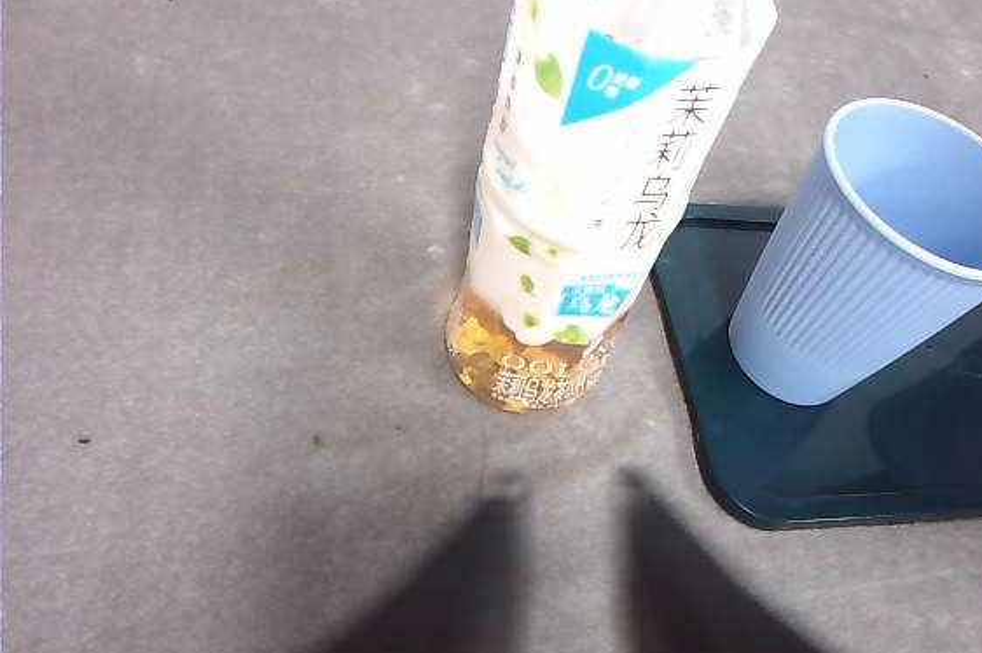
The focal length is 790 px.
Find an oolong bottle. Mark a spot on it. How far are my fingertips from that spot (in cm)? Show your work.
Where the fingertips would meet: pixel (578, 493), depth ≈ 12.3 cm
Oolong bottle: pixel (603, 163), depth ≈ 20.3 cm
Forward = object depth - fingertip depth = 20.3 - 12.3 = 8.0 cm
Right of the fingertips ≈ 0.7 cm
Down from the fingertips ≈ -6.6 cm
Straight-line distance = √(forward² + right² + down²) = √(8.0² + 0.7² + (-6.6)²) = 10.4 cm
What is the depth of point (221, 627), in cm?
23.8
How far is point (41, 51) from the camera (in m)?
0.349
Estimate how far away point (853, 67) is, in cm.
51.9
